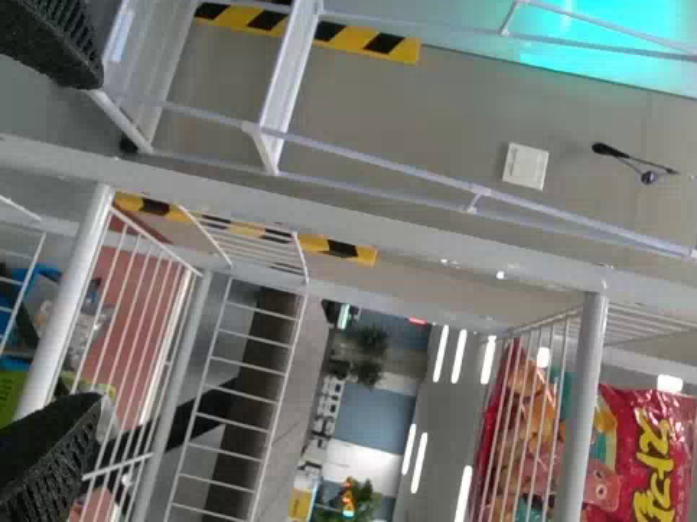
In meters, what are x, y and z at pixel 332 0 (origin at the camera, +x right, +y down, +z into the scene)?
(-0.051, -0.836, 1.782)

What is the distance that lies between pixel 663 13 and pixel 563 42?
1.144ft

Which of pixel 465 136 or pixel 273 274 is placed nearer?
pixel 273 274

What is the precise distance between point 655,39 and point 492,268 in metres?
1.78

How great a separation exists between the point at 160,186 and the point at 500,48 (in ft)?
5.38

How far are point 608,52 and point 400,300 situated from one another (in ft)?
5.08

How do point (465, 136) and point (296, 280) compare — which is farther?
point (465, 136)

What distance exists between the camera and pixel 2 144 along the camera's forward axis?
31.2 centimetres

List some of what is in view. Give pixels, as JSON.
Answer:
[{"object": "top shelf", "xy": [579, 447]}]

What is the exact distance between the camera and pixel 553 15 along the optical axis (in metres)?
1.74

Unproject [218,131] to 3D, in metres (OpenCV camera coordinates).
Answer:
(-0.390, -0.388, 1.677)

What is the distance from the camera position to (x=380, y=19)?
173.3 cm

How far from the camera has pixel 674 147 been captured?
162.6cm

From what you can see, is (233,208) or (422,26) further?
(422,26)

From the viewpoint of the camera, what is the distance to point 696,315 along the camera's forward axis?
29.2cm

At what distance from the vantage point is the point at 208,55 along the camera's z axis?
1730 mm

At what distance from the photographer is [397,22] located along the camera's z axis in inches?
68.07

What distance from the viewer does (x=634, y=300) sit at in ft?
0.97
